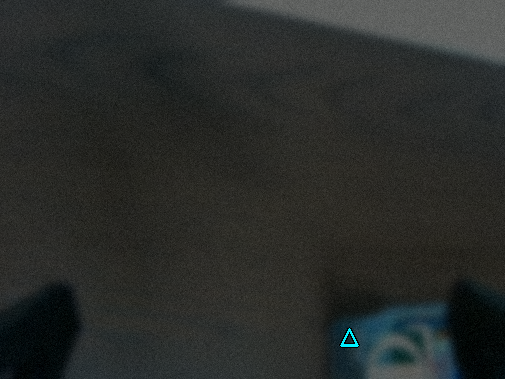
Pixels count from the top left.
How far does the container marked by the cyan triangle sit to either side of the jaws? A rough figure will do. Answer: 0.08m right
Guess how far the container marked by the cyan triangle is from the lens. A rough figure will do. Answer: roughly 0.32m
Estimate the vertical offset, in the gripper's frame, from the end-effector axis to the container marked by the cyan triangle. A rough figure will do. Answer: 0.20m down
